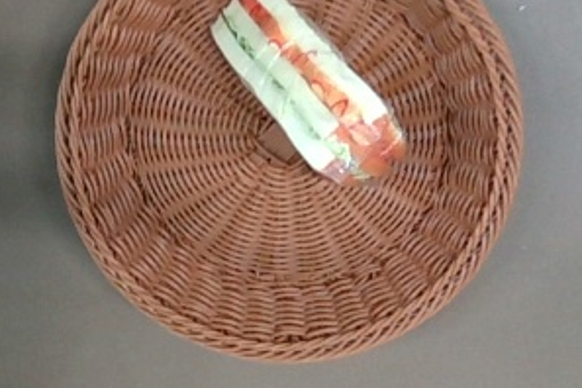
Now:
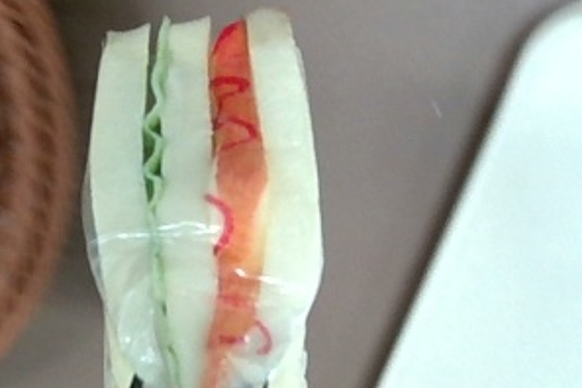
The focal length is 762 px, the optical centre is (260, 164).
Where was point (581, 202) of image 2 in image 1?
out of view
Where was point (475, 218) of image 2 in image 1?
out of view
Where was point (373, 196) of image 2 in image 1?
out of view
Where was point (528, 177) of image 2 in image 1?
out of view
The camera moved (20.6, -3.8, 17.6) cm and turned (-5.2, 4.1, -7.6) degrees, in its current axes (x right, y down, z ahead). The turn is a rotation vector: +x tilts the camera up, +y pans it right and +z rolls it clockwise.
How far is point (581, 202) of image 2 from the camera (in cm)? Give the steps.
In image 1: out of view, so can't triangulate
Estimated depth ≈ 35.4 cm
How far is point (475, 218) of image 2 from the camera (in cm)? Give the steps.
In image 1: out of view, so can't triangulate
Estimated depth ≈ 35.8 cm
